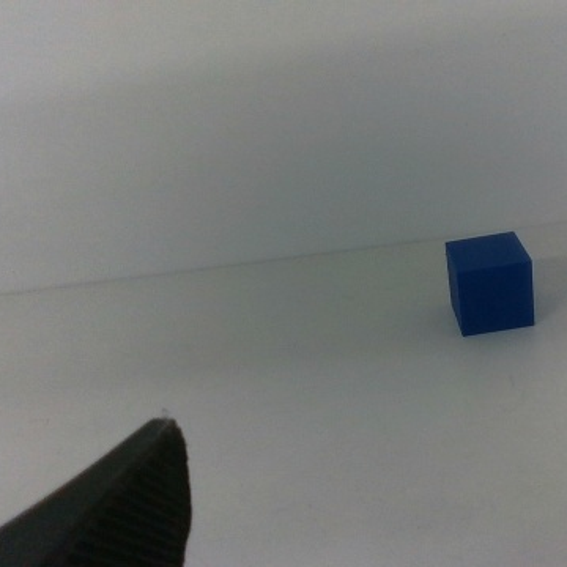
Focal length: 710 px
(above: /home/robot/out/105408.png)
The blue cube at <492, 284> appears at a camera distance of 471mm.
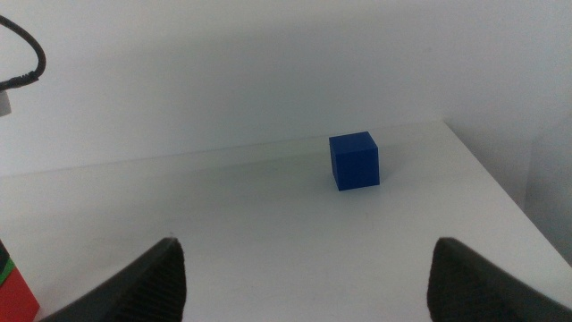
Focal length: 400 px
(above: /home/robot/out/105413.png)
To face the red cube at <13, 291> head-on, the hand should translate 236mm to the left and 150mm down.
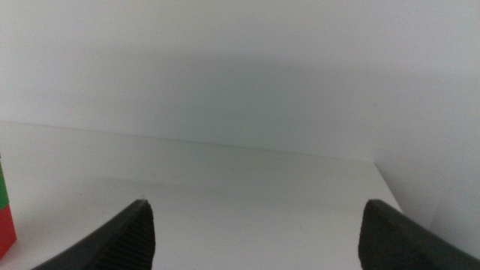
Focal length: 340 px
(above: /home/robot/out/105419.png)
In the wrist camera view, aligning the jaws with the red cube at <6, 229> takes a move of 253mm to the left and 147mm down.
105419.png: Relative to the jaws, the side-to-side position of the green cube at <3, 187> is 244mm to the left.
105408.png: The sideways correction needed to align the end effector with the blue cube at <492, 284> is 74mm to the right.
